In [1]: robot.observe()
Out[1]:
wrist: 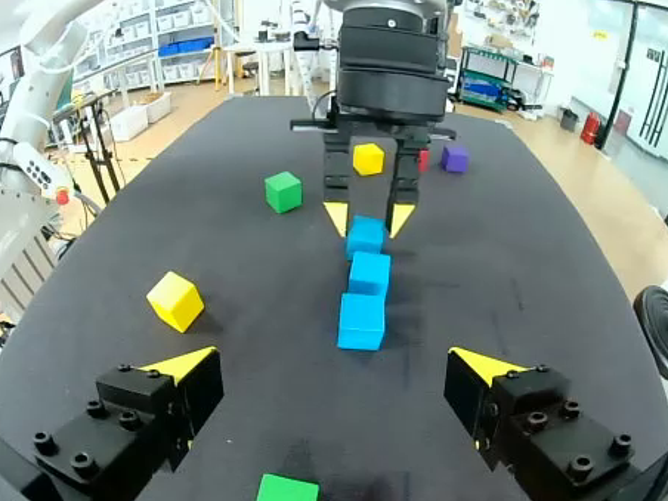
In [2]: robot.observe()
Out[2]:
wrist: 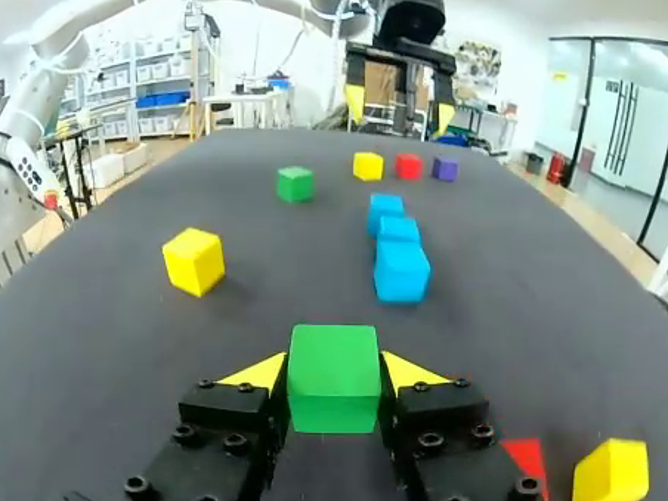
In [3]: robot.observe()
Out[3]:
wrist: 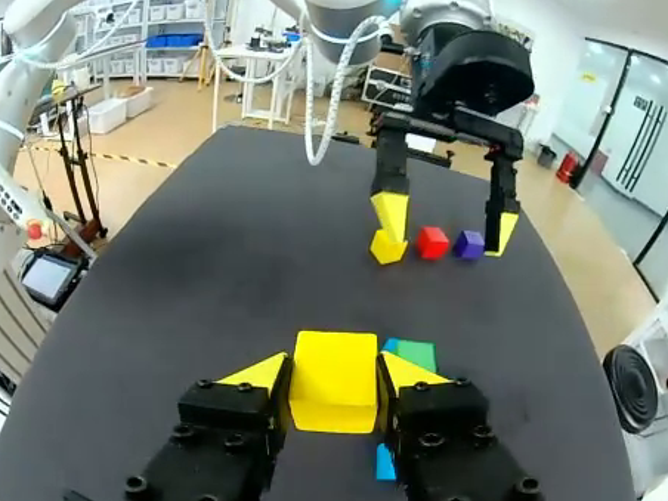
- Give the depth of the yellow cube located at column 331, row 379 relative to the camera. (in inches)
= 4.0
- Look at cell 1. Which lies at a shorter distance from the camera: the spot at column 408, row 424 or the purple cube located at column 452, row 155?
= spot at column 408, row 424
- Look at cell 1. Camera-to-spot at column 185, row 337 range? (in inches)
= 8.6
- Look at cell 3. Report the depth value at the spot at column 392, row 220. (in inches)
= 8.4
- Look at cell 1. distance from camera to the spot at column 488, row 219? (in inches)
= 13.6
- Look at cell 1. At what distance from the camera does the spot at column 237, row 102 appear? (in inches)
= 24.8
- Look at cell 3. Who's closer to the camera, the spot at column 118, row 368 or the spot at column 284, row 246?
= spot at column 118, row 368
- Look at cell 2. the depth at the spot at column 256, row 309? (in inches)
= 7.6
